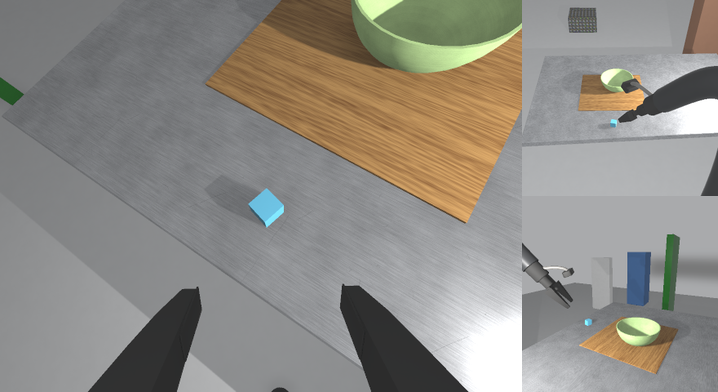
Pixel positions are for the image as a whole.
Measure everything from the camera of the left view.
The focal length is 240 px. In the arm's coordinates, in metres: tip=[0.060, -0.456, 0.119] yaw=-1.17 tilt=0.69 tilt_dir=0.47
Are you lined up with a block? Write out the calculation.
Block: at (266, 207)
Going straight down, the gripper lands at: (277, 290)
Error right in the image ≈ -0.007 m
Error up in the image ≈ 0.071 m
Image right, in the arm's axes = (cos(yaw), sin(yaw)) = (cos(-1.17), sin(-1.17)) = (0.390, -0.921)
Image up, in the arm's axes = (-sin(yaw), cos(yaw)) = (0.921, 0.390)
Move = error right × image right + error up × image up = -0.007 × (0.390, -0.921) + 0.071 × (0.921, 0.390) = (0.063, 0.034) m
Target = tip + move = (0.060, -0.456) + (0.063, 0.034) = (0.123, -0.422) m
Length of the move = √(0.063² + 0.034²) = 0.072 m
Lined up (within 0.02 m)? 0.072 ≥ 0.02, so no
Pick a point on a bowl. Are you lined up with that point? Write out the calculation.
Bowl: at (434, 30)
Going straight down, the gripper lands at: (277, 290)
Error right in the image ≈ 0.205 m
Error up in the image ≈ 0.291 m
Image right, in the arm's axes = (cos(yaw), sin(yaw)) = (cos(-1.17), sin(-1.17)) = (0.390, -0.921)
Image up, in the arm's axes = (-sin(yaw), cos(yaw)) = (0.921, 0.390)
Move = error right × image right + error up × image up = 0.205 × (0.390, -0.921) + 0.291 × (0.921, 0.390) = (0.348, -0.075) m
Target = tip + move = (0.060, -0.456) + (0.348, -0.075) = (0.408, -0.531) m
Length of the move = √(0.348² + (-0.075)²) = 0.356 m
Lined up (within 0.02 m)? 0.356 ≥ 0.02, so no
